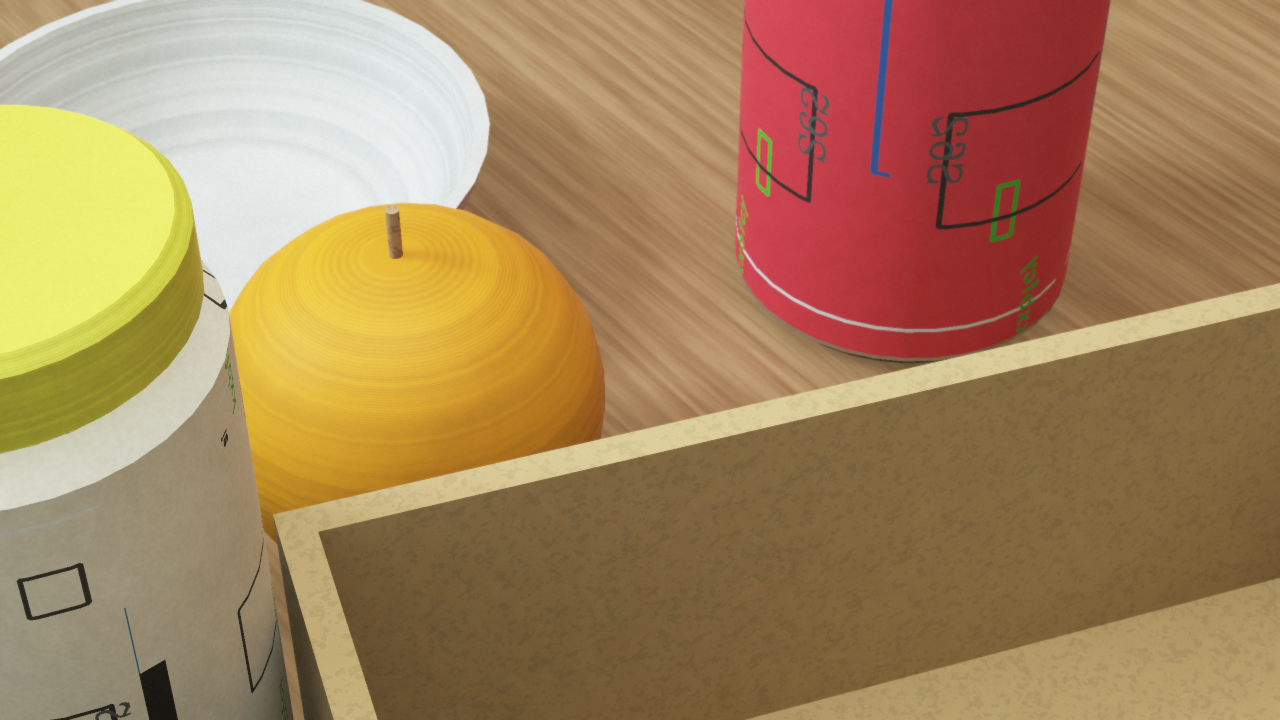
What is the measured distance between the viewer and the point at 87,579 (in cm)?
27.9

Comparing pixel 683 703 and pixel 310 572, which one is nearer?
pixel 310 572

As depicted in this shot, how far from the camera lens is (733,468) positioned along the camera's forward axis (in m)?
0.360

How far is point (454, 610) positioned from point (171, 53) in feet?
0.729

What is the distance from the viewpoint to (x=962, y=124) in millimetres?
435

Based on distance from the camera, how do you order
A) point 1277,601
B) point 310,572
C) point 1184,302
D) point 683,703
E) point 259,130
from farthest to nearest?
point 259,130
point 1184,302
point 1277,601
point 683,703
point 310,572

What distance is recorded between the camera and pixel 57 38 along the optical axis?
519 millimetres

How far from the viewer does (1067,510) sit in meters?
0.395

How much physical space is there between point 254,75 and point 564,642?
214 millimetres

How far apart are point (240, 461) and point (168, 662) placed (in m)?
0.028

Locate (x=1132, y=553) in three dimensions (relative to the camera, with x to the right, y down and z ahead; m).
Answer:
(0.090, 0.035, 0.409)

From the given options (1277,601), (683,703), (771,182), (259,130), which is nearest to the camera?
(683,703)

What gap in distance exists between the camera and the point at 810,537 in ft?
1.236

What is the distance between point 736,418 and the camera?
35.8 cm

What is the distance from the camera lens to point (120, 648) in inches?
11.38

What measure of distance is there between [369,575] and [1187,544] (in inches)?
6.19

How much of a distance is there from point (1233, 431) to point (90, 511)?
21.2 centimetres

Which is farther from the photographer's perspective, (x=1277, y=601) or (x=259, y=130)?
(x=259, y=130)

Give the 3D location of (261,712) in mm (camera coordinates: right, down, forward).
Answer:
(-55, 51, 323)

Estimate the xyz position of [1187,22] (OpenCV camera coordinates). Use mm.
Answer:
(142, -88, 581)

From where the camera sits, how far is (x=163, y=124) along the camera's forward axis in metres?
0.531

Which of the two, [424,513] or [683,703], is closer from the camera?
[424,513]

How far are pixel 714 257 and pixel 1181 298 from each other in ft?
0.343
